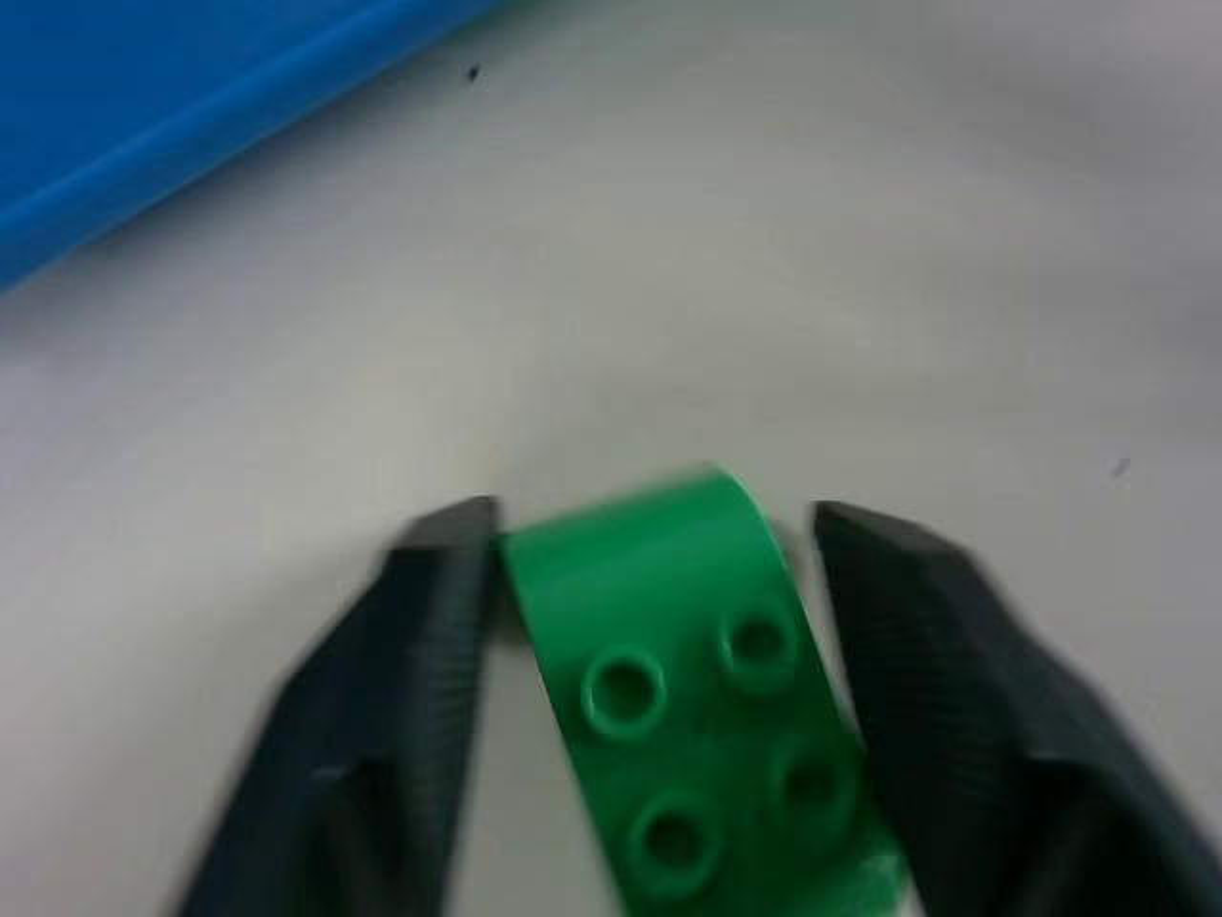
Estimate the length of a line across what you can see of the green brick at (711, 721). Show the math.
Real size ≈ 3.0 cm
Edges: (573, 769), (830, 680)
Size in the image = √((830 − 573)² + (769 − 680)²) = 272 px
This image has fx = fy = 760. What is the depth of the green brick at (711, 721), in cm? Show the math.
Distance = focal length × real size / size in the image = 760 × 3.0 / 272 = 8.4 cm
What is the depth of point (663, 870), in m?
0.075
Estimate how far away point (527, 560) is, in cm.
9.1
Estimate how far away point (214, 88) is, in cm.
9.3
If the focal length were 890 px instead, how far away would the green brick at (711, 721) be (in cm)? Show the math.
Distance = focal length × real size / size in the image = 890 × 3.0 / 272 = 9.8 cm
